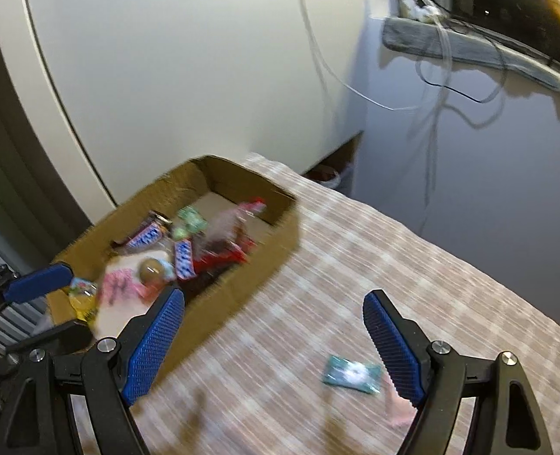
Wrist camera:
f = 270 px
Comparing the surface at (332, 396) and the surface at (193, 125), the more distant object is the surface at (193, 125).
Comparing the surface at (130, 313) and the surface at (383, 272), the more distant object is the surface at (383, 272).
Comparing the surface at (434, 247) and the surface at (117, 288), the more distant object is the surface at (434, 247).
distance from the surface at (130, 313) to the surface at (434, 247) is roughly 31.8 cm
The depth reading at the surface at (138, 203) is 28.8 cm.
